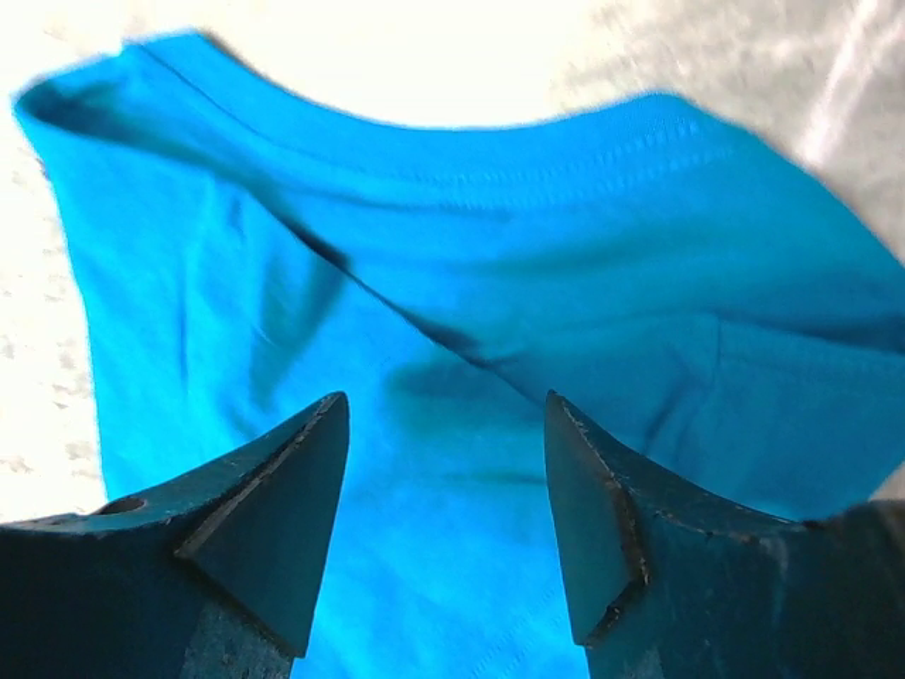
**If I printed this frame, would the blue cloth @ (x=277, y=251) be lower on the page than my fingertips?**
No.

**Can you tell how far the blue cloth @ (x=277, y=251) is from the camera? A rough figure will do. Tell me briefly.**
Maybe 18 cm.

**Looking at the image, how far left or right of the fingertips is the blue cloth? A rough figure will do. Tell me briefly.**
5 cm left, approximately.

